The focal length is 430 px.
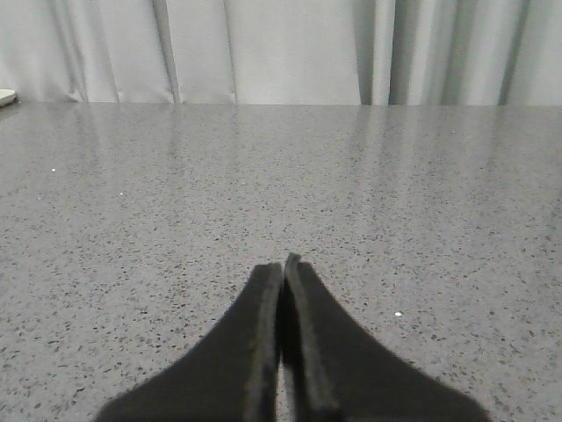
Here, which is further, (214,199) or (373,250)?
(214,199)

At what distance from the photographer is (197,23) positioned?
0.616 m

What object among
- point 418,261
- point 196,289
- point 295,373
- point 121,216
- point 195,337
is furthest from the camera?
point 121,216

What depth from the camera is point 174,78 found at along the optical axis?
2.155 ft

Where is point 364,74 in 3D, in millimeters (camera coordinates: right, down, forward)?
(130, -182, 673)

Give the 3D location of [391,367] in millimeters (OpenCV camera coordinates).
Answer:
(17, 28, 68)

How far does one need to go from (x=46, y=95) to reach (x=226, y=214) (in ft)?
1.617

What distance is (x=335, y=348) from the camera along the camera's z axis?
2.90 inches

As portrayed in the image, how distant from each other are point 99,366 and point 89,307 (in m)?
0.046

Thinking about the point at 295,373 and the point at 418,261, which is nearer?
the point at 295,373

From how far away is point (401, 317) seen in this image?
0.228 meters

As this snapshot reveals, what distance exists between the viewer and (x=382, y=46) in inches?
25.56

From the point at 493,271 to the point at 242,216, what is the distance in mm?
175

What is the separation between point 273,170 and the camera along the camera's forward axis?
41.9 cm

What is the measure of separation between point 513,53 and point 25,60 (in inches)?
29.33

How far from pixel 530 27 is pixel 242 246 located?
24.32 inches

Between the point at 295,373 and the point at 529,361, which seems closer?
the point at 295,373

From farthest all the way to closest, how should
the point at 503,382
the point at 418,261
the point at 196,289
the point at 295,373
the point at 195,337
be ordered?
the point at 418,261
the point at 196,289
the point at 195,337
the point at 503,382
the point at 295,373

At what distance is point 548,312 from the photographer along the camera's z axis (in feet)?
0.763

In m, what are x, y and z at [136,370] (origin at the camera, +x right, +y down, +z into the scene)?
(-0.065, 0.081, 0.196)

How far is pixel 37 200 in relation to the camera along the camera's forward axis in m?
0.356

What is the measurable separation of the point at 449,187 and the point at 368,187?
0.234 feet

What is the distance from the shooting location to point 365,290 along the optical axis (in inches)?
9.79
